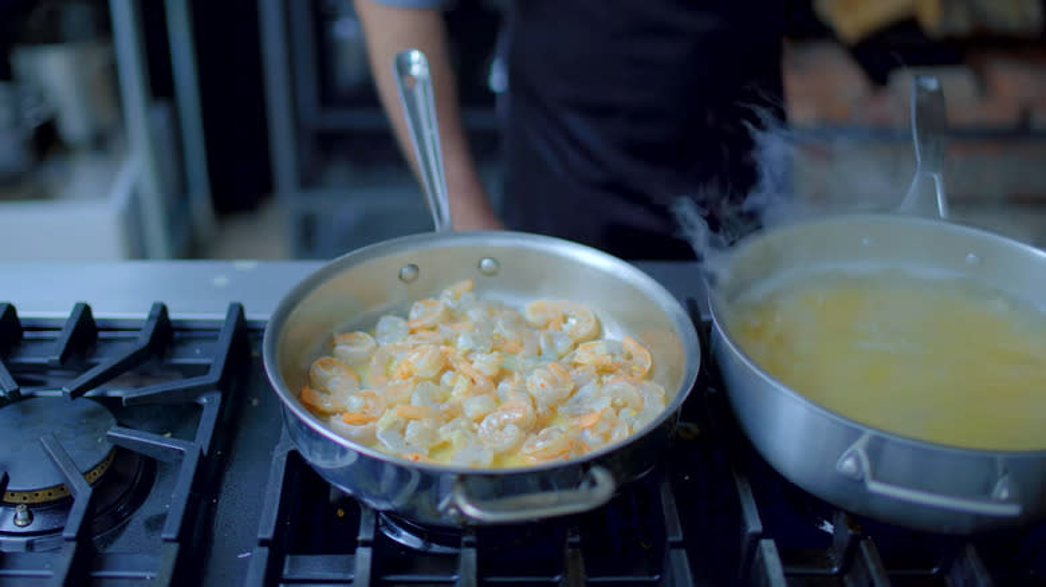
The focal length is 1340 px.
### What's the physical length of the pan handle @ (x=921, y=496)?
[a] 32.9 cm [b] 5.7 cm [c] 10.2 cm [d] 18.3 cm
c

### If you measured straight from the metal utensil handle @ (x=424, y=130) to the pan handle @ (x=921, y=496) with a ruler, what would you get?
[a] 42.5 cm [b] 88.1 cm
a

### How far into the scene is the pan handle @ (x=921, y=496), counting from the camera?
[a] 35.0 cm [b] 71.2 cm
b

